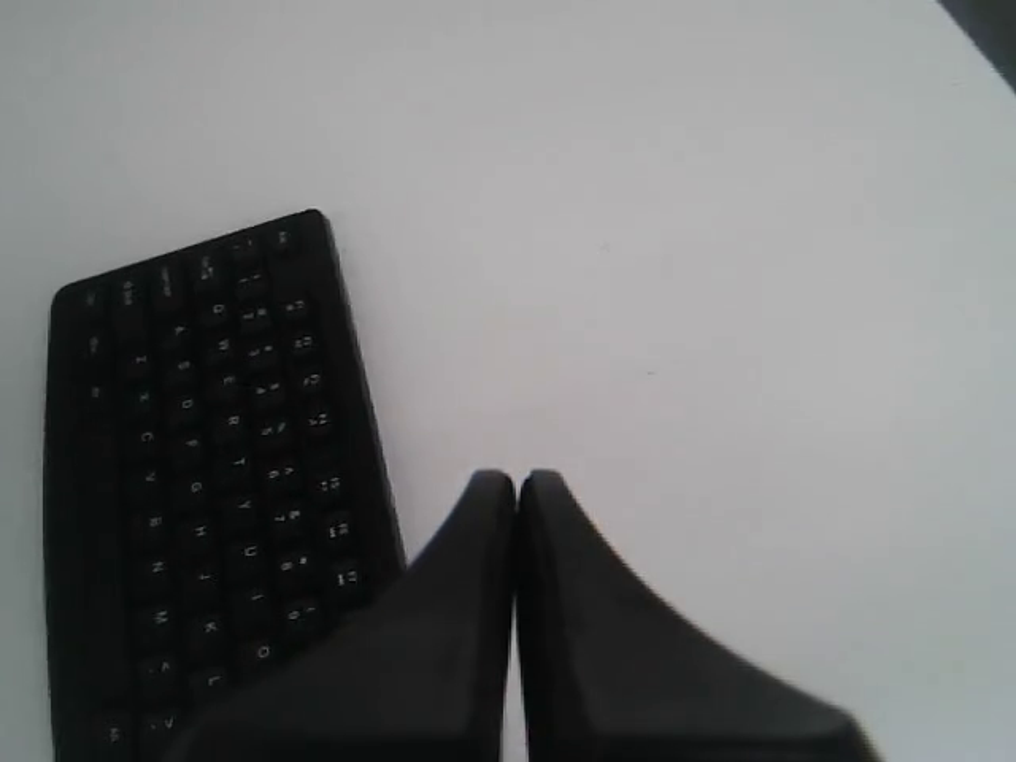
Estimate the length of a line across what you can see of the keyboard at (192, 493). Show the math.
Physical size ≈ 14.3 cm
Edge pixels: (45, 525), (381, 453)
Apparent size = √((381 - 45)² + (525 - 453)²) = 344 px
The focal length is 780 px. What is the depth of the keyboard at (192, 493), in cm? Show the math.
Distance = focal length · physical size / apparent size = 780 · 14.3 / 344 = 32.4 cm
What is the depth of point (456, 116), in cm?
41.6
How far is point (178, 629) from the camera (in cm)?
29.7
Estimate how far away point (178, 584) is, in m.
0.304
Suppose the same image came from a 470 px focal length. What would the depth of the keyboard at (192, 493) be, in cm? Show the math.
Distance = focal length · physical size / apparent size = 470 · 14.3 / 344 = 19.5 cm
